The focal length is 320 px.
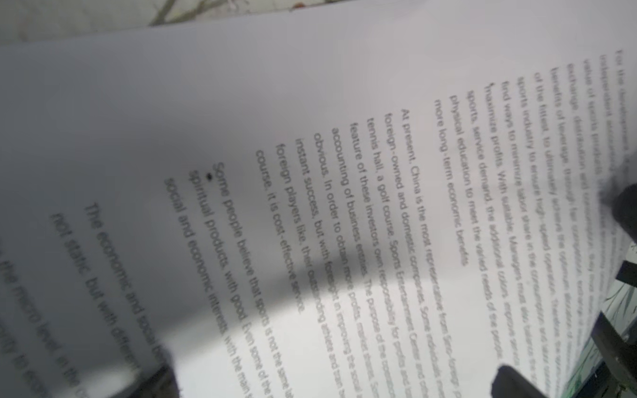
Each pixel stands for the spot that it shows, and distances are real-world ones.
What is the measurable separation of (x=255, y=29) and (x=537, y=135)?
0.104m

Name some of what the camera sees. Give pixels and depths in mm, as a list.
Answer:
- page [322, 165]: 99 mm

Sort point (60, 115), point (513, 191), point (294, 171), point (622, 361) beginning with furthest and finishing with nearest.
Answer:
point (622, 361)
point (513, 191)
point (294, 171)
point (60, 115)

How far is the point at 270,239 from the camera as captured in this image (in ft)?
0.317

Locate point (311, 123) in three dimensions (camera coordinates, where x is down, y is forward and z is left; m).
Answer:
(-0.021, 0.096, 0.002)

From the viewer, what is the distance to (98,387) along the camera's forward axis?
0.278ft

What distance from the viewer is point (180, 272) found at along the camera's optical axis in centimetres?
8.8

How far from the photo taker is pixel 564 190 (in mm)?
122

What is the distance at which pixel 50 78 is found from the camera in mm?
71

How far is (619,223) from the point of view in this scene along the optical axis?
11.4cm

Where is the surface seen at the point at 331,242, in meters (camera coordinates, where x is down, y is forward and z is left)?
(0.013, 0.104, -0.004)

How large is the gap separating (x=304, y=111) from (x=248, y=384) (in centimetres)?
8.5

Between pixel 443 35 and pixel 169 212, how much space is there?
0.324 feet

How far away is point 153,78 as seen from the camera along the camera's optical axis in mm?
80

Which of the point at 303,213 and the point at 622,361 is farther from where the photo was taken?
the point at 622,361

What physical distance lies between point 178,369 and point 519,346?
5.34 inches

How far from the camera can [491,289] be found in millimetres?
125

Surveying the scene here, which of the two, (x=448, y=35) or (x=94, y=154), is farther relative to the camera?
(x=448, y=35)
